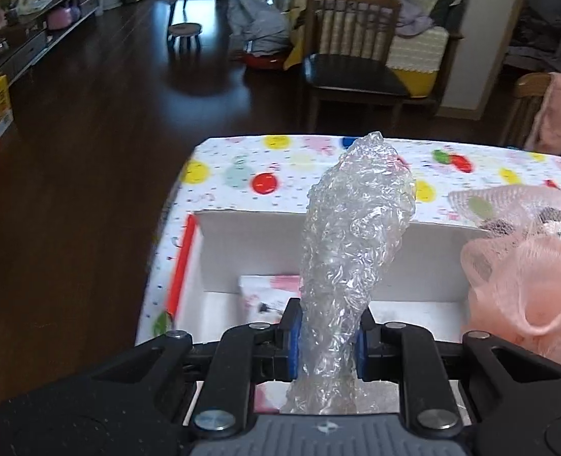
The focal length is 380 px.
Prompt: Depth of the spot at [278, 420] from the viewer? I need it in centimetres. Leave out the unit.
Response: 6

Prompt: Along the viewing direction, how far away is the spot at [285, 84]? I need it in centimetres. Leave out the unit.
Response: 223

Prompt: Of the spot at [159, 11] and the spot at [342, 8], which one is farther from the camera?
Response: spot at [159, 11]

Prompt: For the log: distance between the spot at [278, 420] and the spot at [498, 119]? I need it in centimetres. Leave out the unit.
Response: 268

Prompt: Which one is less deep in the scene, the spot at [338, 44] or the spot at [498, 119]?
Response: spot at [338, 44]

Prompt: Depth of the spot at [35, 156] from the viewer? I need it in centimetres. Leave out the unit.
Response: 164

